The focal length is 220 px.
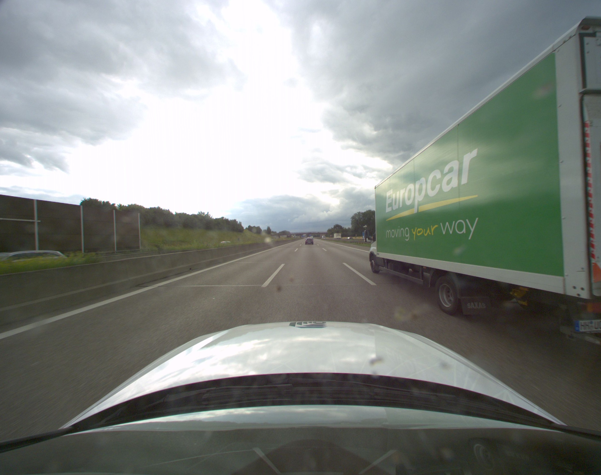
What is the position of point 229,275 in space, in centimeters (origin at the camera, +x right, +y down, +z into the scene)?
(-310, 159, 927)

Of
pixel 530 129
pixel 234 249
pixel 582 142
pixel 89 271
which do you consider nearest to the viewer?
pixel 582 142

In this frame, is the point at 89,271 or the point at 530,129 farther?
the point at 89,271

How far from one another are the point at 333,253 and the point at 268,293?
14.1 metres

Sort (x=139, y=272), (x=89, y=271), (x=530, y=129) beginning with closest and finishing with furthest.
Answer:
(x=530, y=129) → (x=89, y=271) → (x=139, y=272)

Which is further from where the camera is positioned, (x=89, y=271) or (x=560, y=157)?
(x=89, y=271)

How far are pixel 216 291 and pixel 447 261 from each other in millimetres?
5765

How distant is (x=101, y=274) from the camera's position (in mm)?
6335

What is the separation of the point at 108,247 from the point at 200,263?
112 ft

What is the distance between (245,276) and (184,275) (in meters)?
2.72

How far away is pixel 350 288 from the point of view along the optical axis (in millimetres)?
6599

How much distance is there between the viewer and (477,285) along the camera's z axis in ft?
12.5

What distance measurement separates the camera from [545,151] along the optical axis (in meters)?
2.35

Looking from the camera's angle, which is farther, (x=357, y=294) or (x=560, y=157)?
(x=357, y=294)

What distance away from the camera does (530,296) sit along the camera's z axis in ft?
9.57

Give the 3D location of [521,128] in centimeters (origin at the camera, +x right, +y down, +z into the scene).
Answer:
(251, -123, 261)

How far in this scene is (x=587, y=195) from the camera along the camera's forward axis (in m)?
2.01

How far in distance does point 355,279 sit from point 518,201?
566 centimetres

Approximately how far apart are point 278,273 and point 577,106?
877 centimetres

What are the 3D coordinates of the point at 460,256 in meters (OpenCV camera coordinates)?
(2.55, 0.33, 3.68)

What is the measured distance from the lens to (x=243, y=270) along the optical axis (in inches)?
421

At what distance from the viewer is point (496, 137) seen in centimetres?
294

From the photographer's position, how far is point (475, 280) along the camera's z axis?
12.7ft
